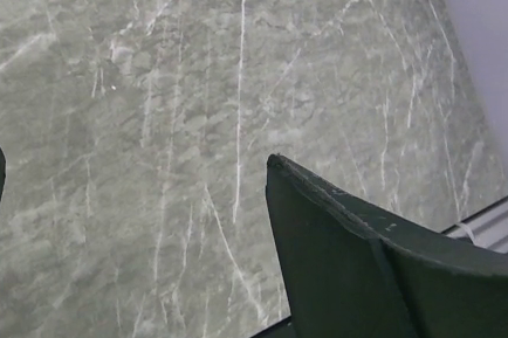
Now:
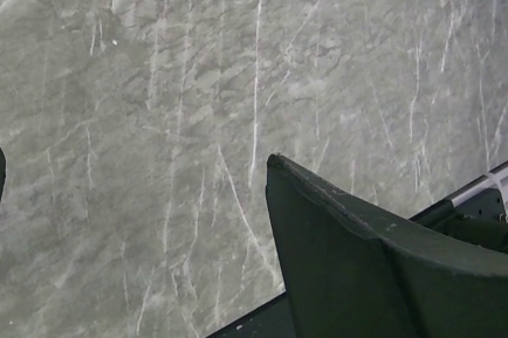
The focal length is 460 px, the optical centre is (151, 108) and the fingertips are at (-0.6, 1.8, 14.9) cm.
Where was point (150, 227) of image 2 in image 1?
[142, 256]
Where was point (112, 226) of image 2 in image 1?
[108, 252]
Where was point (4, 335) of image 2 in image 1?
out of view
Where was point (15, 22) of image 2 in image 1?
[29, 67]
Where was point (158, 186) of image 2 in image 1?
[150, 217]
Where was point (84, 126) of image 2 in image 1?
[85, 159]
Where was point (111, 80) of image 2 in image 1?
[110, 119]
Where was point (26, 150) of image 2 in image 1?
[32, 177]
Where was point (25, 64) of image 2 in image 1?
[35, 103]
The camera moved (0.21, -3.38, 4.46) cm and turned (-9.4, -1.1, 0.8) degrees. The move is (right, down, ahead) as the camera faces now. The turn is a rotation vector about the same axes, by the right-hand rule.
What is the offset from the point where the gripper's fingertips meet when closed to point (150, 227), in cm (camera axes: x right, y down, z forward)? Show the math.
Same point in image 1: (142, 256)
Lens distortion: small
Corrected for the turn = (142, 256) rotated by (9.4, 1.1, -0.8) degrees = (152, 176)
Shift in y = 176 − 227 = -51 px
Pixels from centre = 176 − 108 = 68 px
Depth = (focal length × move down − pixels from centre × move ahead) / shift = (460 × (-3.38) − 68 × 4.46) / (-51) = (-1554.8 − 303.28) / (-51) = -1858.08 / (-51) = 36.4 cm
Right of the camera = (x − centre x) × depth / focal length = (150 − 151) × 36.4 / 460 = -0.1 cm
Down from the camera = (y − centre y) × depth / focal length = (227 − 108) × 36.4 / 460 = 9.4 cm
From the fingertips = (right, down, depth) − fingertips = (-0.1, 9.4, 36.4) − (-0.6, 1.8, 14.9) = (0.5, 7.6, 21.5) cm
Between the fingers? no
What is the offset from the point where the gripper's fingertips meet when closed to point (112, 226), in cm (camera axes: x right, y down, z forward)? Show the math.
Same point in image 1: (108, 252)
Lens distortion: small
Corrected for the turn = (108, 252) rotated by (9.4, 1.1, -0.8) degrees = (120, 173)
Shift in y = 173 − 226 = -53 px
Pixels from centre = 173 − 108 = 65 px
Depth = (focal length × move down − pixels from centre × move ahead) / shift = (460 × (-3.38) − 65 × 4.46) / (-53) = (-1554.8 − 289.9) / (-53) = -1844.7 / (-53) = 34.8 cm
Right of the camera = (x − centre x) × depth / focal length = (112 − 151) × 34.8 / 460 = -3.0 cm
Down from the camera = (y − centre y) × depth / focal length = (226 − 108) × 34.8 / 460 = 8.9 cm
From the fingertips = (right, down, depth) − fingertips = (-3.0, 8.9, 34.8) − (-0.6, 1.8, 14.9) = (-2.4, 7.1, 19.9) cm
Between the fingers? no
